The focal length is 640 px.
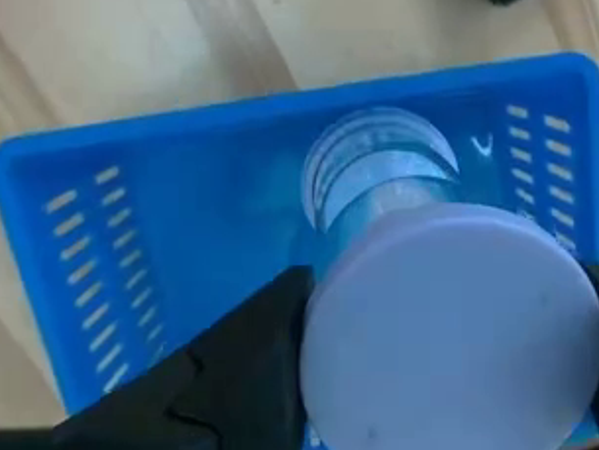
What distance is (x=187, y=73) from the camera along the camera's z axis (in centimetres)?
21.2

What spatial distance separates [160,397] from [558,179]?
0.14 metres

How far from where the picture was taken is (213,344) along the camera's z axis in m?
0.08

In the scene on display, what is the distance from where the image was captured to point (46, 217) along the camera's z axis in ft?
0.59

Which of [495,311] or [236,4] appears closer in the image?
[495,311]

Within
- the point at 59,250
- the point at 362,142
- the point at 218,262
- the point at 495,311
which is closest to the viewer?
the point at 495,311

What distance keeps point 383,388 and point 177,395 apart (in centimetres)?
3.3

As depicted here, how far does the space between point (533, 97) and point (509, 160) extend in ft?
0.12

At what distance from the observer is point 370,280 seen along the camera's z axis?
0.274ft

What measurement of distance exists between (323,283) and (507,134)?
135mm

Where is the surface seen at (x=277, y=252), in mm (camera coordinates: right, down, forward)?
(-7, 9, 226)

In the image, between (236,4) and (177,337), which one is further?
(177,337)

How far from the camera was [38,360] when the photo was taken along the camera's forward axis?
25.0cm

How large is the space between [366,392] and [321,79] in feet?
0.46

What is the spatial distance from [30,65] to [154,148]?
4.6 centimetres

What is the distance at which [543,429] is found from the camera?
91mm

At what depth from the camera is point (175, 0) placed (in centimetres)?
20.5

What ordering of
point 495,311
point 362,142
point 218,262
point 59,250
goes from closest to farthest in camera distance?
point 495,311
point 362,142
point 59,250
point 218,262

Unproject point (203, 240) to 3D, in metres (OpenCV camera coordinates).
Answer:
(-0.032, 0.005, 0.226)

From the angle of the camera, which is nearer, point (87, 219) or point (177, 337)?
point (87, 219)

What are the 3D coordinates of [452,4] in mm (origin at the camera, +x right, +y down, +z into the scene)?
(49, -71, 198)

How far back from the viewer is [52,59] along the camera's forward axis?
8.42 inches

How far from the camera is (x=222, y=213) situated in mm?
223
